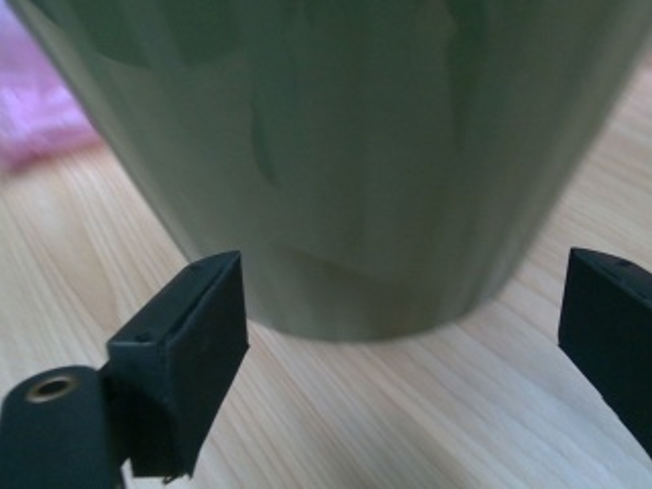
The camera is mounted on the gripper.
Q: Do you think the spot at <367, 375> or the spot at <72, 135> is closer to the camera?
A: The spot at <367, 375>, by the look of it.
Q: From the camera, how far is the spot at <461, 335>?
A: Depth: 15.5 centimetres.
Q: How far is the spot at <251, 365> from the spot at <461, 335>?
A: approx 7.4 centimetres
Q: How far from the camera would you say the spot at <298, 410> is?
A: 14.3 centimetres, roughly.
Q: Would you say the spot at <294, 164> is behind the spot at <78, 300>, depth-wise, from the camera's view?
A: No.
Q: What depth does the camera see the spot at <251, 365> at?
A: 15.5 centimetres from the camera.
Q: Let me check the distance from the spot at <294, 164> to the spot at <72, 135>.
A: Best guess: 19.3 centimetres.
